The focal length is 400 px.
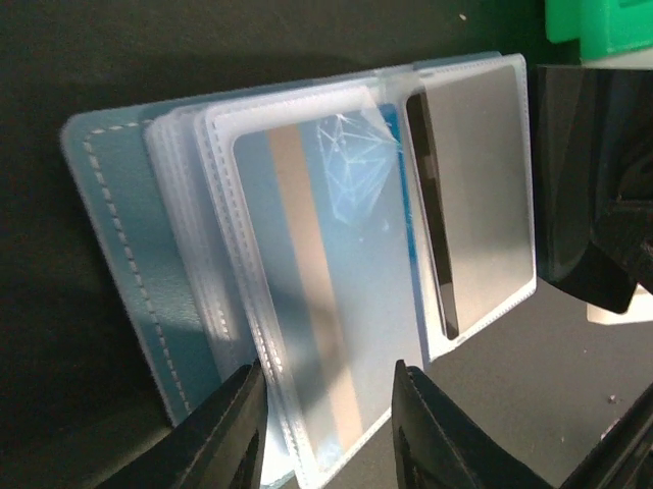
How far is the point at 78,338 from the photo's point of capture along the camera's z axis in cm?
7.9

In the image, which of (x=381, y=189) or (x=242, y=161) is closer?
(x=242, y=161)

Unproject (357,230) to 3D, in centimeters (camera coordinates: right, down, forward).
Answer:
(0.8, -0.4, 10.3)

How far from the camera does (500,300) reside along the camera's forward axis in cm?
15.3

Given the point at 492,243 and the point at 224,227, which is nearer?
the point at 224,227

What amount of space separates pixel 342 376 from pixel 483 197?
0.077 m

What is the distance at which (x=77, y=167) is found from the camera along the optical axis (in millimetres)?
70

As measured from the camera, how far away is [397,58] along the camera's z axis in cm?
12.6

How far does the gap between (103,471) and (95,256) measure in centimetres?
4.7

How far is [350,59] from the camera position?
4.51 inches

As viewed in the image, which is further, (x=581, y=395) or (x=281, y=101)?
(x=581, y=395)

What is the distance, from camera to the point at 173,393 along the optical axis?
0.287ft

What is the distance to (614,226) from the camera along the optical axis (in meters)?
0.135

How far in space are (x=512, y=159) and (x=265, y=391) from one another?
11.4 centimetres

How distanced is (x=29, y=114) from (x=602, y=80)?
0.154 meters

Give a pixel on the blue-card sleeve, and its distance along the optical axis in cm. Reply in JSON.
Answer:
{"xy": [327, 295], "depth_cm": 9.9}

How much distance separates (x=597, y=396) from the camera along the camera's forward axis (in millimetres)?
302

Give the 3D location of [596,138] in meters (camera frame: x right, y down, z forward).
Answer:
(0.090, -0.037, 0.133)
